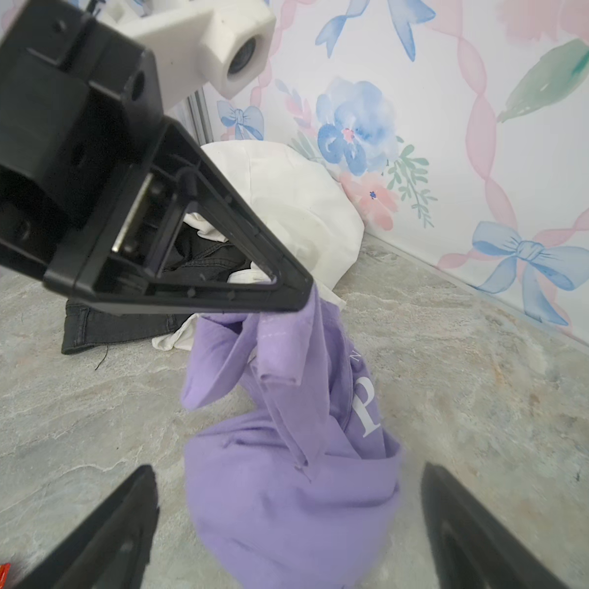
Given the gripper's current pointing direction, how far ahead of the fingertips is the cloth at (293, 471) (centimeters)?
Answer: 12 centimetres
